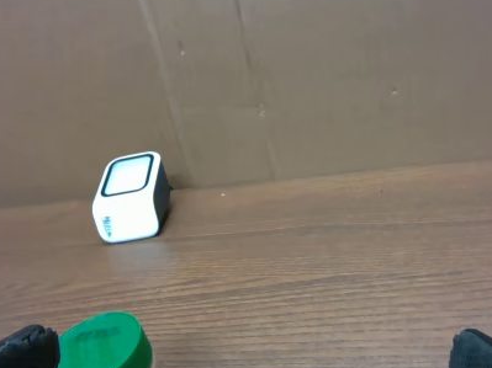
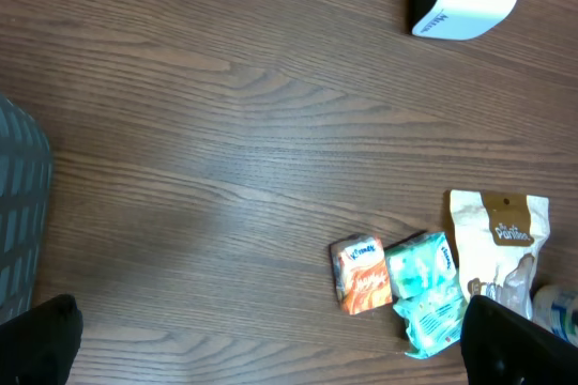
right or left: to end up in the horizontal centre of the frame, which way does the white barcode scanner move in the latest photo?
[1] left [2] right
1

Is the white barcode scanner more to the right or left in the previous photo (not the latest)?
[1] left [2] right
1

